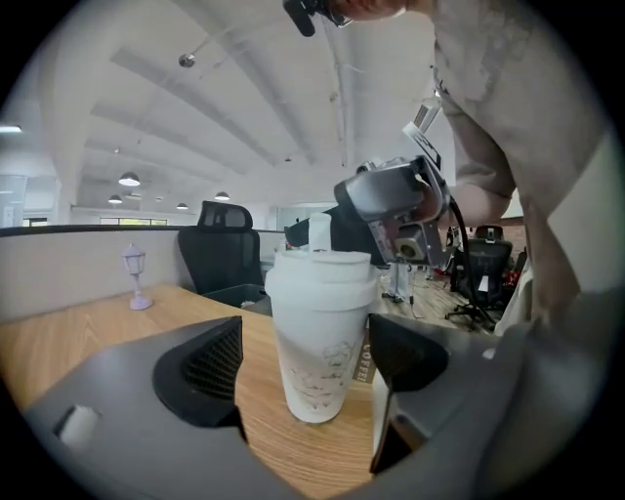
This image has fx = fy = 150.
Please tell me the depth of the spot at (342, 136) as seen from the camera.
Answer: 10.2ft
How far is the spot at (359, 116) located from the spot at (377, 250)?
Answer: 12.7ft
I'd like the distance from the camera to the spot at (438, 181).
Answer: 0.3ft
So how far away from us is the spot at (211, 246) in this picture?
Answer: 2.3ft
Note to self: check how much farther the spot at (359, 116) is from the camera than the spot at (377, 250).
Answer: 7.7ft
